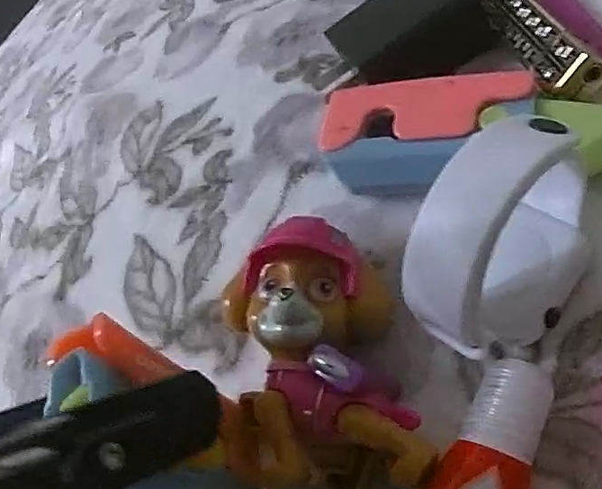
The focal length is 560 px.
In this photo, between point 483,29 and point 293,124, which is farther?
point 293,124

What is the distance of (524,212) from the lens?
0.15 metres

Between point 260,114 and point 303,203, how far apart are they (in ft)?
0.20

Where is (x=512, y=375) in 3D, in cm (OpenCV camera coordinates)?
(5.2, 3.2, 12.7)

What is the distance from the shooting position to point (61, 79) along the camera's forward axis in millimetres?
411

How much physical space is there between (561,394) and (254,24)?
0.25m

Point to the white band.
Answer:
(498, 239)

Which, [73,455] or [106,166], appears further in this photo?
[106,166]

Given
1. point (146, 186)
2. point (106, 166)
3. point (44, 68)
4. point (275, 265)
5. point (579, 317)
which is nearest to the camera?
point (579, 317)

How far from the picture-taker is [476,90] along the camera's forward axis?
166mm

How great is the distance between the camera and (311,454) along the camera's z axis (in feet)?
0.45

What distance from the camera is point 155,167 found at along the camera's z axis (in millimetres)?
265

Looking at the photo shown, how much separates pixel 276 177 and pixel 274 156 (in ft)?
0.04

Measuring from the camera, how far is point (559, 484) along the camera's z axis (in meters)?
0.12

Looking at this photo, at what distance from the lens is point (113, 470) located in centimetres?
9.7

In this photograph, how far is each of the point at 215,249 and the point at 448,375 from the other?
0.351 feet

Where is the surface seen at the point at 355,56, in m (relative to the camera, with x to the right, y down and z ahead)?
(0.016, -0.069, 0.194)

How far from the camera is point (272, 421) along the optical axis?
138mm
